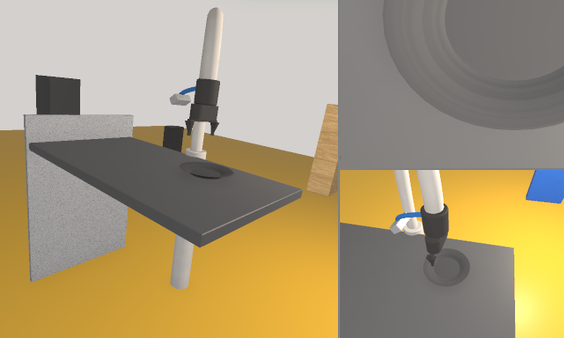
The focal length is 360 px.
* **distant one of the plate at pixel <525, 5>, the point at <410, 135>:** The point at <410, 135>.
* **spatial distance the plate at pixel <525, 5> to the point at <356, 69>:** 0.137 m.
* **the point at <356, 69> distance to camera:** 0.277 m.
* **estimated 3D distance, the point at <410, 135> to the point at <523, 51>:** 0.131 m.
